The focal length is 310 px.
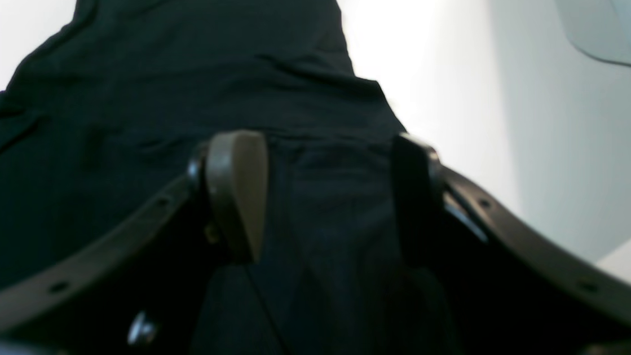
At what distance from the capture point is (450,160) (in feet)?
0.682

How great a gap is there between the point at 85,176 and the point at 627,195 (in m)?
0.355

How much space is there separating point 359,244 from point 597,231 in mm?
158

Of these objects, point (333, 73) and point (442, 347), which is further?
point (333, 73)

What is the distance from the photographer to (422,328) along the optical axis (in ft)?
0.542

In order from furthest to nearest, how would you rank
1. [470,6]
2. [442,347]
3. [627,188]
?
[470,6] → [627,188] → [442,347]

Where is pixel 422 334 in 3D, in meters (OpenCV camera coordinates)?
(0.058, 0.085, 0.164)

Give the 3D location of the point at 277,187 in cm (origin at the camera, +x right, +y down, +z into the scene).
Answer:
(-2.3, 0.6, 19.4)

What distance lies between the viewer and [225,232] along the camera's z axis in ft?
0.295

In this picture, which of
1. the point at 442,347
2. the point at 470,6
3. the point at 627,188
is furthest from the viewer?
the point at 470,6

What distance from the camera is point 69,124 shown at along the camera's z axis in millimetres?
205

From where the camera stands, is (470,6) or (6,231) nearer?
(6,231)

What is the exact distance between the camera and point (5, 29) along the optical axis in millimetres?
232

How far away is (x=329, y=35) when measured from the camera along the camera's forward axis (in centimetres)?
24.3

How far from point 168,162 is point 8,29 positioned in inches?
6.71

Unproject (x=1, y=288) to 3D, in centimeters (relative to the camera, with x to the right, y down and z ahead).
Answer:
(-16.5, 5.8, 16.5)

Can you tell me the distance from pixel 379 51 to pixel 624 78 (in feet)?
0.663

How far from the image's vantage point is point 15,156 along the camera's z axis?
0.194m

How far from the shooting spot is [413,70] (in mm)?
235

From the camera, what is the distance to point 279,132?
20.9 cm

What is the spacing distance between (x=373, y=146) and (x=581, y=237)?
14.6 cm

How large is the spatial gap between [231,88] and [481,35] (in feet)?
0.675
